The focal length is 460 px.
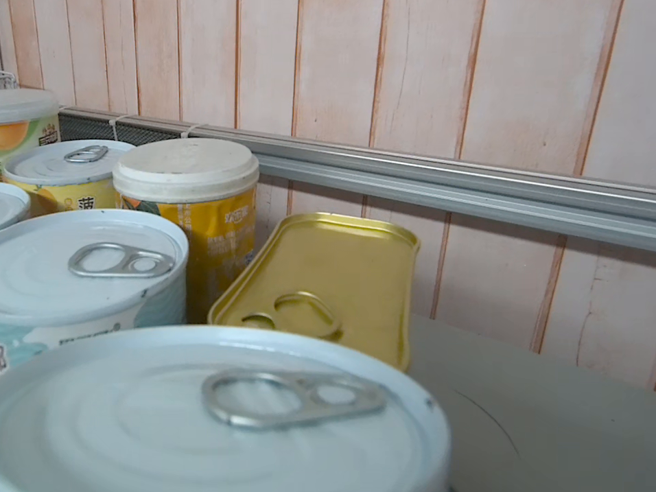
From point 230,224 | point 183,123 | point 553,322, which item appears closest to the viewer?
point 230,224

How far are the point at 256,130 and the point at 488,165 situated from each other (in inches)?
8.02

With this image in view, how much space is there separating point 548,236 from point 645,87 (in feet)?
0.346

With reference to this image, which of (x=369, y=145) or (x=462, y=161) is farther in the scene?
(x=369, y=145)

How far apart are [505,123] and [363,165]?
102 millimetres

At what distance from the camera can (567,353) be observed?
1.374 feet

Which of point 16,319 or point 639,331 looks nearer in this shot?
point 16,319

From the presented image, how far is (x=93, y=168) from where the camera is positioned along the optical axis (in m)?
0.218

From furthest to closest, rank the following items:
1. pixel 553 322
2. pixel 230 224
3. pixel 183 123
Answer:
pixel 183 123 → pixel 553 322 → pixel 230 224

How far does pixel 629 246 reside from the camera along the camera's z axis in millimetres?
345

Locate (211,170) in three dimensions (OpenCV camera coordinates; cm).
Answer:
(-4.7, -2.8, 17.9)

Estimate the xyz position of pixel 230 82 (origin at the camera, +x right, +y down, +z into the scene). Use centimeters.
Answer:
(-10.0, -15.6, 44.8)

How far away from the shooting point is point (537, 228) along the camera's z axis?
36.0cm

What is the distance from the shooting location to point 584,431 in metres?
0.196

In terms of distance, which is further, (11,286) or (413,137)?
(413,137)

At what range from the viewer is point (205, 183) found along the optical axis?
174mm

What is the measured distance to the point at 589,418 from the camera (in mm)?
201

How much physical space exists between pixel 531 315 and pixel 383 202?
13.3 centimetres

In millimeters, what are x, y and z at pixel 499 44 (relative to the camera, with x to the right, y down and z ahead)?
(116, -136, 362)

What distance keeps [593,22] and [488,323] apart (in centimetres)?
21.8

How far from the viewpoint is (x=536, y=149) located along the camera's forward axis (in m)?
0.378

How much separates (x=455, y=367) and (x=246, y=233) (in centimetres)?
9.9

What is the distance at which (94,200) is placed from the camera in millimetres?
206
